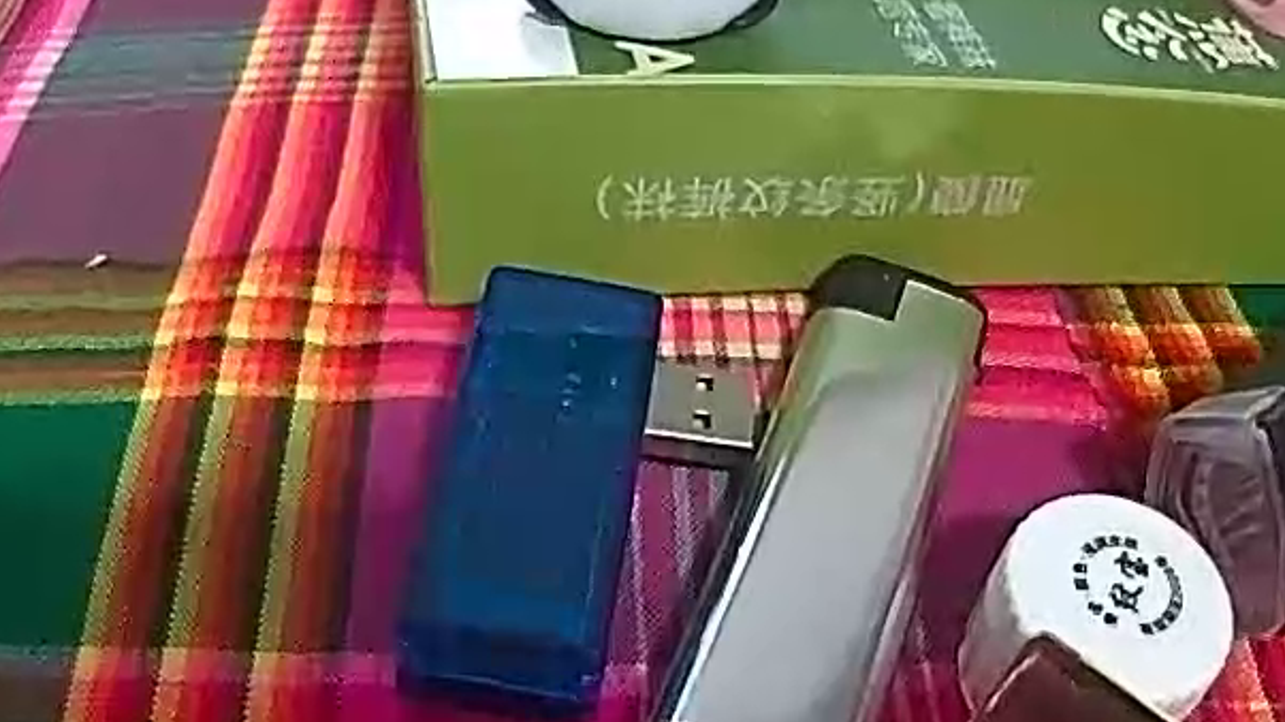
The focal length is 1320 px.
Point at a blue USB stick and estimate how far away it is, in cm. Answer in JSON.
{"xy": [526, 490], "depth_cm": 13.6}
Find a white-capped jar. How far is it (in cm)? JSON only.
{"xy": [1098, 605], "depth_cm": 12.2}
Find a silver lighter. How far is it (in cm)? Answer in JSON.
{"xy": [820, 530], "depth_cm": 14.0}
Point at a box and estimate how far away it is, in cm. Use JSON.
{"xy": [1004, 223], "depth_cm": 16.6}
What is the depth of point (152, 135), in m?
0.202
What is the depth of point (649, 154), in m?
0.155
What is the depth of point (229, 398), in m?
0.165
